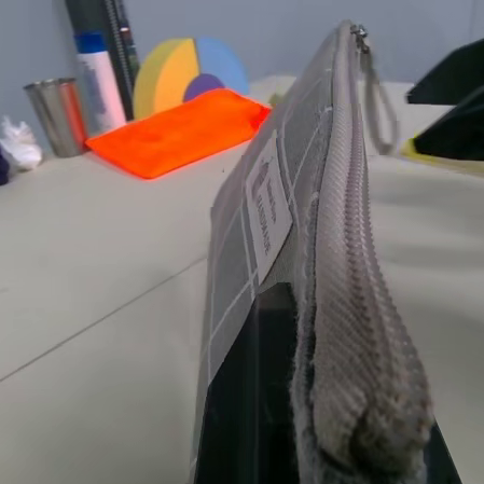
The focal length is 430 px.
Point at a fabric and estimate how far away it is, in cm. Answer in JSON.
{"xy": [221, 119], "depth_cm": 51.4}
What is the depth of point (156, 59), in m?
0.578
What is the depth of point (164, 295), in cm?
25.7
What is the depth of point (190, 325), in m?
0.232
